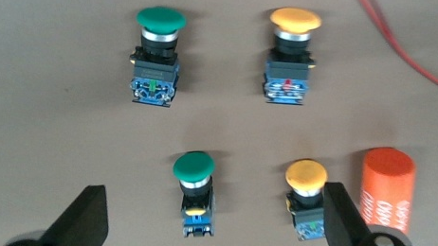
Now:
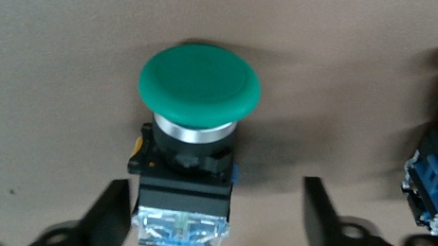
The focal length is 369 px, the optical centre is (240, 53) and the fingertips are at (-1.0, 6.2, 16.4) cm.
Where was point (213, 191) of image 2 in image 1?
[167, 69]
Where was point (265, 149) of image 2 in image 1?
[194, 68]
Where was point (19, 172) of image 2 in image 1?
[71, 78]
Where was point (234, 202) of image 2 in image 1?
[179, 96]
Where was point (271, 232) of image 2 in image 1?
[200, 116]
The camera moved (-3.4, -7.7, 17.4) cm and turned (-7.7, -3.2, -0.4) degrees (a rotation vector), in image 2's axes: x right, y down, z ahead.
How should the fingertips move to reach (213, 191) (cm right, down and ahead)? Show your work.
Match in image 1: (167, 69)
Lens distortion: small
Without the rotation = (167, 69) rotated by (7.7, 3.2, 0.4) degrees = (188, 19)
Disparity in y = 19 − 191 = -172 px
Pixels from centre = 19 − 53 = -34 px
Depth = (focal length × move down − pixels from centre × move ahead) ÷ disparity = (369 × (-7.7) − (-34) × 17.4) ÷ (-172) = (-2841.3 − (-591.6)) ÷ (-172) = -2249.7 ÷ (-172) = 13.1 cm
Right of the camera = (x − centre x) × depth ÷ focal length = (213 − 240) × 13.1 ÷ 369 = -1.0 cm
Down from the camera = (y − centre y) × depth ÷ focal length = (191 − 53) × 13.1 ÷ 369 = 4.9 cm
From the fingertips = (right, down, depth) − fingertips = (-1.0, 4.9, 13.1) − (-1.0, 6.2, 16.4) = (0.0, -1.3, -3.3) cm
Would closing now pinch that exact spot? maybe
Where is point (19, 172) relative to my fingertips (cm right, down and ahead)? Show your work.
Match in image 1: (71, 78)
Lens distortion: small
Without the rotation = (71, 78) rotated by (7.7, 3.2, 0.4) degrees = (95, 27)
Disparity in y = 27 − 172 = -145 px
Pixels from centre = 27 − 53 = -26 px
Depth = (focal length × move down − pixels from centre × move ahead) ÷ disparity = (369 × (-7.7) − (-26) × 17.4) ÷ (-145) = (-2841.3 − (-452.4)) ÷ (-145) = -2388.9 ÷ (-145) = 16.5 cm
Right of the camera = (x − centre x) × depth ÷ focal length = (19 − 240) × 16.5 ÷ 369 = -9.9 cm
Down from the camera = (y − centre y) × depth ÷ focal length = (172 − 53) × 16.5 ÷ 369 = 5.3 cm
From the fingertips = (right, down, depth) − fingertips = (-9.9, 5.3, 16.5) − (-1.0, 6.2, 16.4) = (-8.9, -0.9, 0.1) cm
Would closing now pinch that exact spot? no
